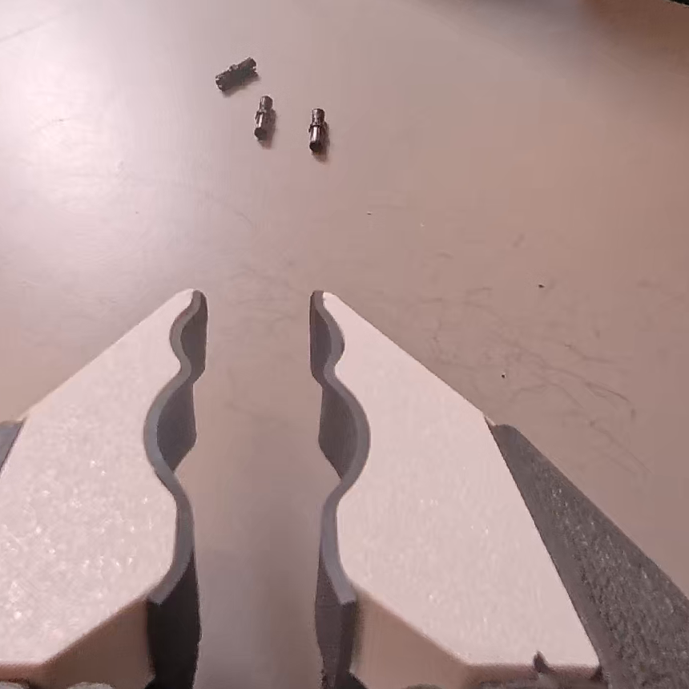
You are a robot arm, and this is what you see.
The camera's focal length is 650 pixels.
Tell me how much more distant the spot at (366, 286) is than the spot at (365, 478).
Roughly 0.118m.
Which would the camera see as farther away: the spot at (613, 251) or the spot at (396, 448)?
The spot at (613, 251).
How much distance separates the camera from the spot at (513, 328)?
Roughly 0.202m.
Can you estimate how far the spot at (396, 448) is from the spot at (129, 302)?
Roughly 0.129m.
Let me know the depth of the spot at (129, 302).
Roughly 0.193m.
I need the actual distance from the spot at (613, 251) to the spot at (513, 328), not the on-screen one.
Roughly 0.045m.
What's the depth to the spot at (585, 288)?
Roughly 0.210m.
